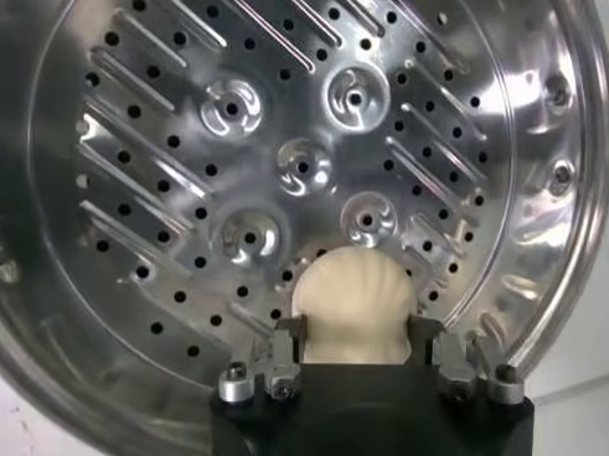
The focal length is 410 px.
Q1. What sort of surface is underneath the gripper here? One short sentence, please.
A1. It is a shiny, round metal surface dotted with holes and raised ridges.

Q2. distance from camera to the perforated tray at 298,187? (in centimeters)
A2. 26.0 centimeters

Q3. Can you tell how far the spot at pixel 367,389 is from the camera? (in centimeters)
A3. 14.8 centimeters

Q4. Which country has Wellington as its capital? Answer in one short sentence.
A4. Wellington is the capital of New Zealand.

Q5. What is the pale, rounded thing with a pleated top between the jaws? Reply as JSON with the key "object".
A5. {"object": "bun"}

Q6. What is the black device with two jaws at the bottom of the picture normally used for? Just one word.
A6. Gripping

